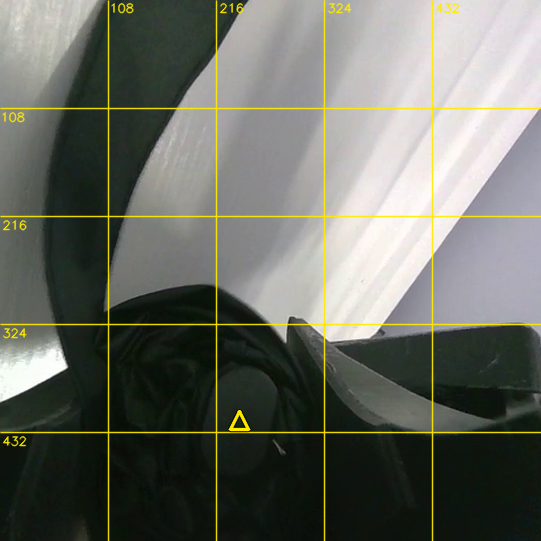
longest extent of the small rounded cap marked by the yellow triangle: 2.1 cm.
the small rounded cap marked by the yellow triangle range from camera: 8.9 cm.
